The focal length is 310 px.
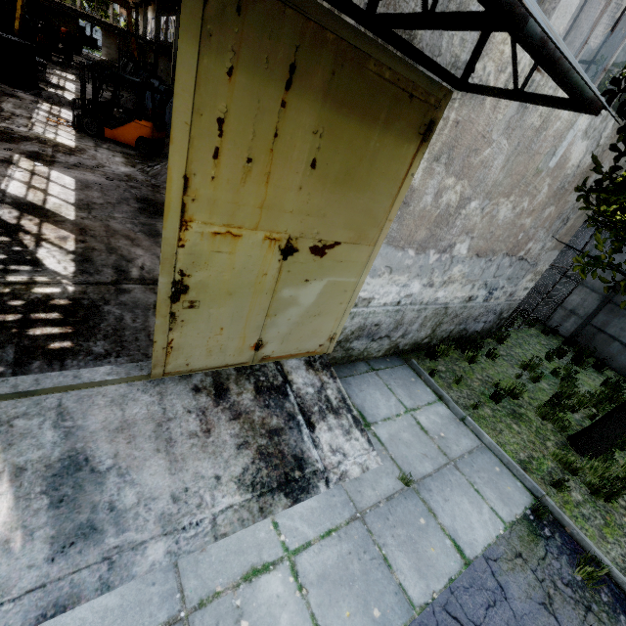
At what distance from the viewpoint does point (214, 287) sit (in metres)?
3.52

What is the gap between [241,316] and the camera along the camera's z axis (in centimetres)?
398

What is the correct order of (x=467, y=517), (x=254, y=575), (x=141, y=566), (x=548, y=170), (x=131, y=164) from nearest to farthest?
(x=141, y=566) → (x=254, y=575) → (x=467, y=517) → (x=548, y=170) → (x=131, y=164)

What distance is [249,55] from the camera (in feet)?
7.93

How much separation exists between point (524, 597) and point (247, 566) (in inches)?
127

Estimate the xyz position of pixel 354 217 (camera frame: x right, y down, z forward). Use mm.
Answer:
(520, -1194, 3918)

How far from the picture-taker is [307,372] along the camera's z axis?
16.5 ft

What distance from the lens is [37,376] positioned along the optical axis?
3447mm

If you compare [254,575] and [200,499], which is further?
[200,499]

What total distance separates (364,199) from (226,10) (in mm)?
2164

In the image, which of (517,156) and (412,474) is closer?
(412,474)

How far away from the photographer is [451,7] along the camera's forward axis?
2.98m

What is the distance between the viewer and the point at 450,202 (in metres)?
4.70

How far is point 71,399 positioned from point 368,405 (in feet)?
13.5

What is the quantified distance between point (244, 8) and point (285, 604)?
16.1 ft

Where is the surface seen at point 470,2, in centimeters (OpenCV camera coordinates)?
(153, -302, 304)

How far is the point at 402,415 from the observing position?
17.8 ft

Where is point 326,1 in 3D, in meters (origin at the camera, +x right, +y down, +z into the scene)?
(0.10, -2.44, 2.46)

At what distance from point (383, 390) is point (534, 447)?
3046mm

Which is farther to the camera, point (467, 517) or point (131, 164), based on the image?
point (131, 164)

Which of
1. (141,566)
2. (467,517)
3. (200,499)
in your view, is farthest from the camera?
(467,517)

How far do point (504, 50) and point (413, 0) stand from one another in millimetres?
1512

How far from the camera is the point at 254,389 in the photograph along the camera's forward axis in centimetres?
441
